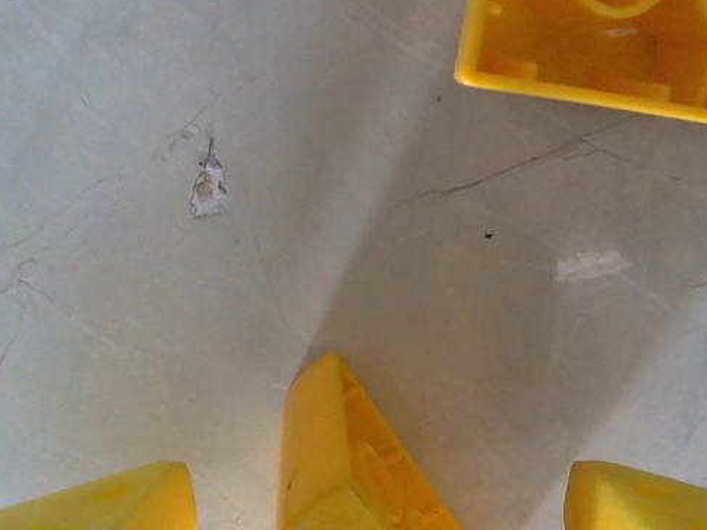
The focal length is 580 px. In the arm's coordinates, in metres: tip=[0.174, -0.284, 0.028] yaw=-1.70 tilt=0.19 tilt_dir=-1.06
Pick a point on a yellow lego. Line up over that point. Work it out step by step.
Yellow lego: at (341, 434)
Where the gripper would land: (380, 491)
Gap right in the image ≈ -0.007 m
Gap up in the image ≈ 0.019 m
Image right, in the arm's axes = (cos(yaw), sin(yaw)) = (cos(-1.70), sin(-1.70)) = (-0.129, -0.992)
Image up, in the arm's axes = (-sin(yaw), cos(yaw)) = (0.992, -0.129)
Move = gap right × image right + gap up × image up = -0.007 × (-0.129, -0.992) + 0.019 × (0.992, -0.129) = (0.020, 0.004) m
New position = tip + move = (0.174, -0.284) + (0.020, 0.004) = (0.194, -0.280) m
Distance to move = √(0.020² + 0.004²) = 0.02040 m
Already lined up (within 0.02 m)? 0.02040 ≥ 0.02, so no
